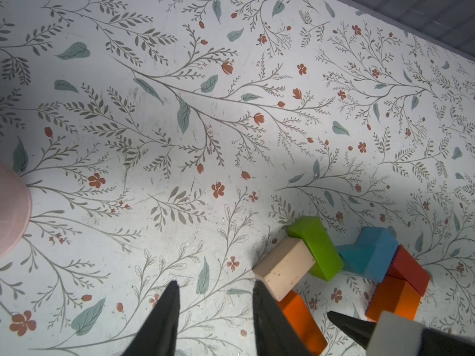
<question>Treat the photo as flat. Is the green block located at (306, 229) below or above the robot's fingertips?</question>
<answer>above</answer>
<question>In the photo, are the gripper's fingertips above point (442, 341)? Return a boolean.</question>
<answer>true</answer>
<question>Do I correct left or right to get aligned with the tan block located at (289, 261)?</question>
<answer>right</answer>
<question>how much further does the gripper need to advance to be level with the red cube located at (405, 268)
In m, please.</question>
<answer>0.111 m</answer>
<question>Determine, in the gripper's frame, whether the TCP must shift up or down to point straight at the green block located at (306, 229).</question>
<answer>down</answer>
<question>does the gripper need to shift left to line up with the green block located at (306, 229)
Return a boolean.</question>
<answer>false</answer>
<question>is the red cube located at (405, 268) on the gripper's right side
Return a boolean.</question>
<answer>true</answer>
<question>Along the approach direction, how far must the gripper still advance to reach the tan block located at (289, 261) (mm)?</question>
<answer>87 mm</answer>
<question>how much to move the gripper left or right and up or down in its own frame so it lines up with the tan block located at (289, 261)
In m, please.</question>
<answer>0.078 m to the right, 0.080 m down</answer>
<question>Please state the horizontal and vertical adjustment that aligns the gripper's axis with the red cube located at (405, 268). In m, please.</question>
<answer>0.239 m to the right, 0.120 m down</answer>
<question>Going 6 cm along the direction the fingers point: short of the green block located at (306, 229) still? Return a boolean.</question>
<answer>true</answer>
